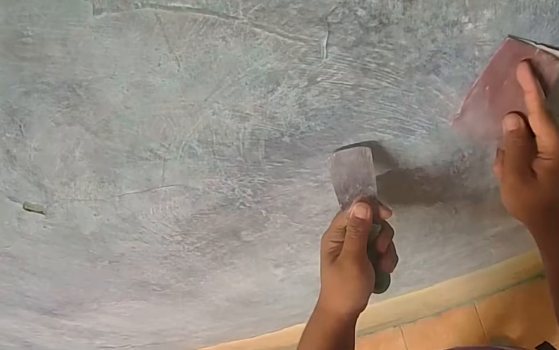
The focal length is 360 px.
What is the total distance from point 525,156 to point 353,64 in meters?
0.165

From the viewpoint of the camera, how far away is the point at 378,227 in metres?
0.342

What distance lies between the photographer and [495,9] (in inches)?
7.64

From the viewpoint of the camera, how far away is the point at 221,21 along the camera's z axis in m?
0.200

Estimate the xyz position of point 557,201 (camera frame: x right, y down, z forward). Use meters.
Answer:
(0.239, 0.021, 0.248)

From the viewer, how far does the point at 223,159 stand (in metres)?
0.314

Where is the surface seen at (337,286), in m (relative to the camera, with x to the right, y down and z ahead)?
(0.052, 0.105, 0.329)

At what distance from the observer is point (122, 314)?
70.0 cm

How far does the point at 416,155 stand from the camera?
34.0 centimetres

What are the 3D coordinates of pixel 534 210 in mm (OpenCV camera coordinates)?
(216, 29, 255)

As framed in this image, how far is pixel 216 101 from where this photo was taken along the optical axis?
10.06 inches

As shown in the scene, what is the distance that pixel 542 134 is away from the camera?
232 mm

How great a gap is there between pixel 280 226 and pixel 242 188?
0.337 ft

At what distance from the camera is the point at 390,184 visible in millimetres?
381
